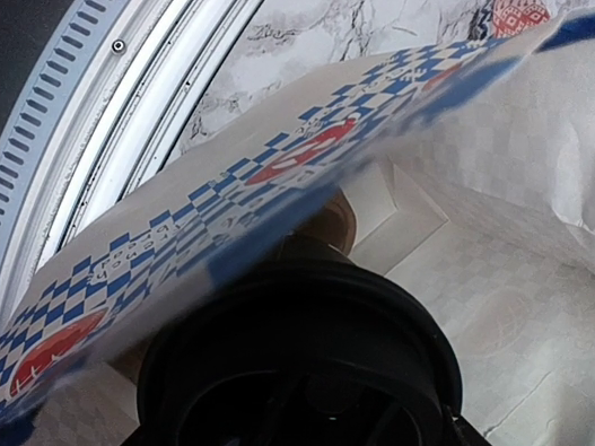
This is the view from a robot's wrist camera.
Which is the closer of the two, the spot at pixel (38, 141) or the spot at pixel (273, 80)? The spot at pixel (38, 141) is closer to the camera.
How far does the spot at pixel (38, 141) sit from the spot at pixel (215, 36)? Somewhere around 6 inches.
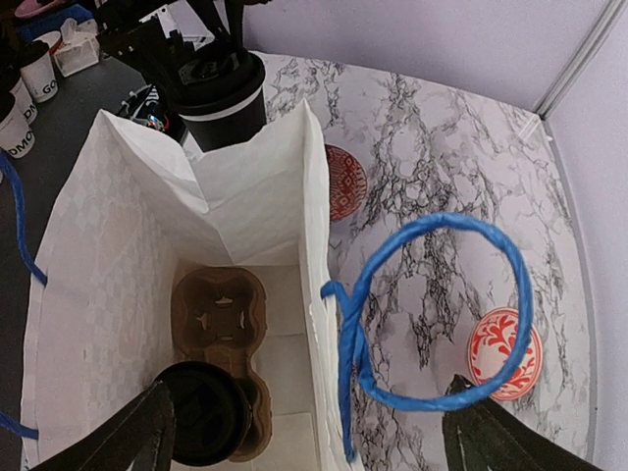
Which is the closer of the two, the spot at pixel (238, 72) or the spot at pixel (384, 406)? The spot at pixel (238, 72) is closer to the camera.
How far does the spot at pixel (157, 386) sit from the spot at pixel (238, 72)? Somewhere around 9 inches.
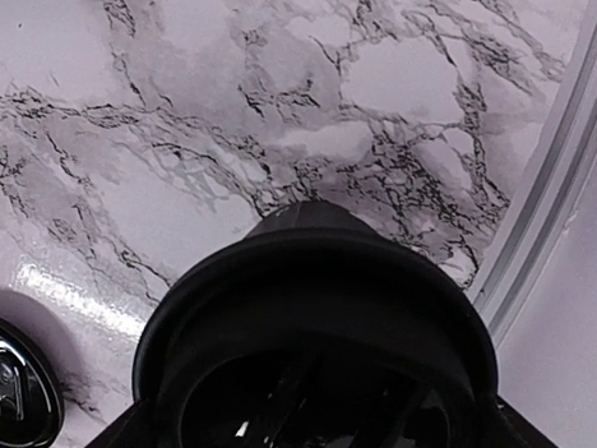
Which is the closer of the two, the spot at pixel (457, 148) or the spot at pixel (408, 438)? The spot at pixel (408, 438) is closer to the camera.
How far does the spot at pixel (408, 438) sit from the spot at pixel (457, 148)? Somewhere around 6 inches.
